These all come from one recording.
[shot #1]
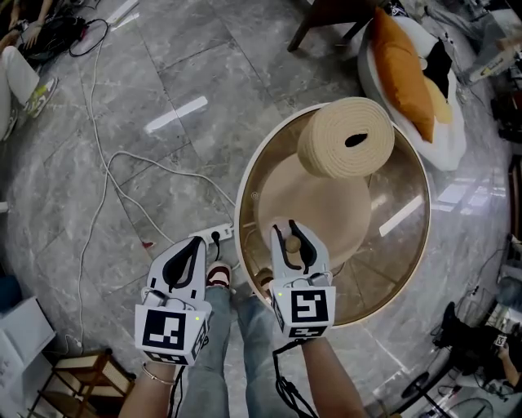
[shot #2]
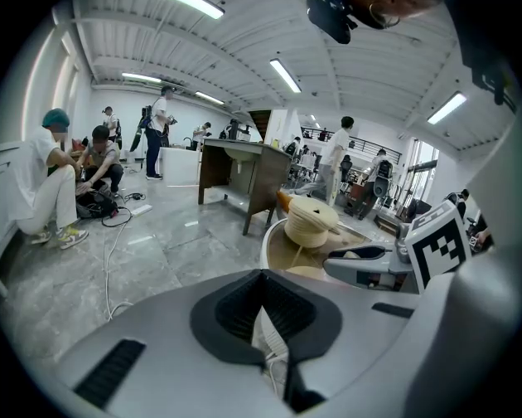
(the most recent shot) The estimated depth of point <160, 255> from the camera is 63.4 centimeters.
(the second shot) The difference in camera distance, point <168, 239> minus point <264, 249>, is 48.3 centimeters.
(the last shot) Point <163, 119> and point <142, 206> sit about 161.9 centimeters from each other.
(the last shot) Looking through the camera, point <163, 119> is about 148.2 centimeters away.
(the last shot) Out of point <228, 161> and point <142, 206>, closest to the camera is point <142, 206>.
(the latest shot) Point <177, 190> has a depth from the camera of 162.6 centimeters.
